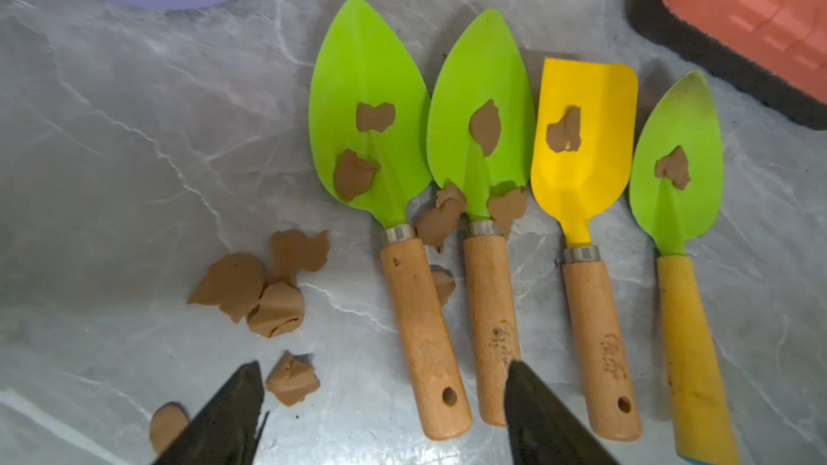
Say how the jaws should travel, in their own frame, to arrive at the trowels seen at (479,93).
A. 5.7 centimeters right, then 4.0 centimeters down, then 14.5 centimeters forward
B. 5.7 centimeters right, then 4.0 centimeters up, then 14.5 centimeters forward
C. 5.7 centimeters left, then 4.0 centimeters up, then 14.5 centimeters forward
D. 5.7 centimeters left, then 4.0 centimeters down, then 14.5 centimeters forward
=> B
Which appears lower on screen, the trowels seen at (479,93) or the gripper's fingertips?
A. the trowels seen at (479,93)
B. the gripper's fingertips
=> B
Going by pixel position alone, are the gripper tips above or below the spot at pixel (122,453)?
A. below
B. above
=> B
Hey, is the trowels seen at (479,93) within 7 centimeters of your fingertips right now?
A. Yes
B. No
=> B
